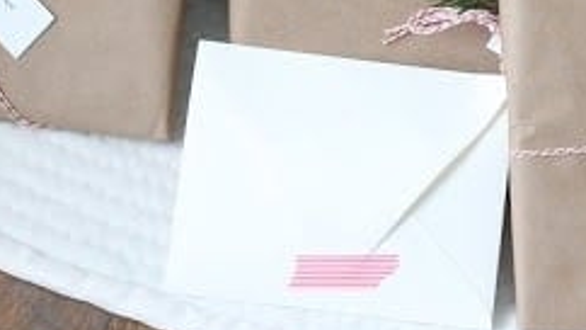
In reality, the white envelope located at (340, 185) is 0.15 m wide.
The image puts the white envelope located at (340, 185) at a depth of 1.42 m.
